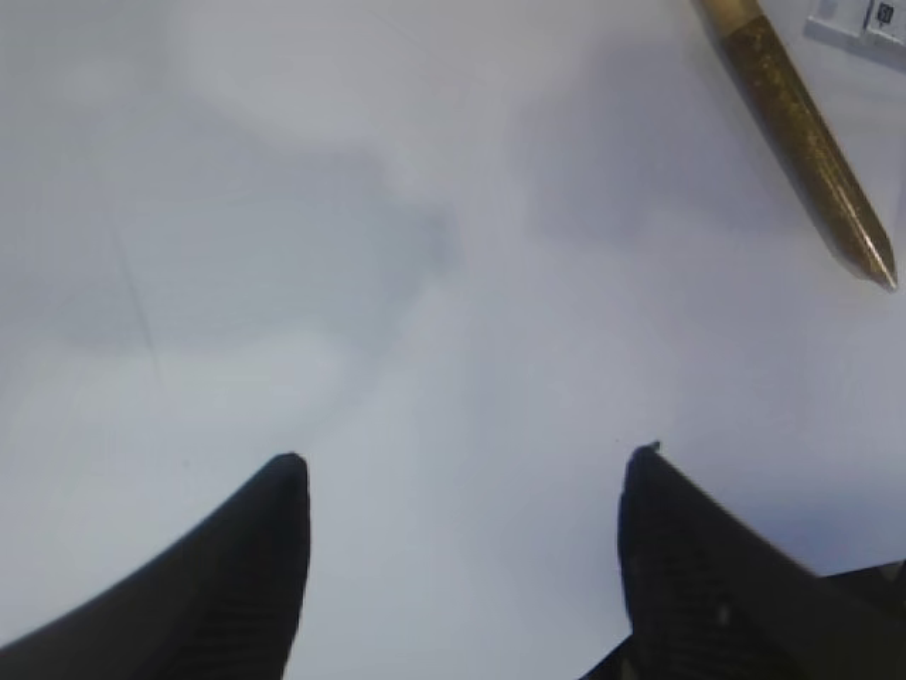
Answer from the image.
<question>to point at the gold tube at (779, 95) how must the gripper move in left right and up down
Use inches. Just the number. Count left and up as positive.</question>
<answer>-3.9, +2.3</answer>
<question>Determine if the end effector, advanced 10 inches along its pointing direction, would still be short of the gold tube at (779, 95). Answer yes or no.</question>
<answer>No.</answer>
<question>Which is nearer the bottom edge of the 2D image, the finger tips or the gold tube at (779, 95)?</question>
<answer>The finger tips.</answer>
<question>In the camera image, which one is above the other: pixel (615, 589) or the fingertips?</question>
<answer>The fingertips.</answer>
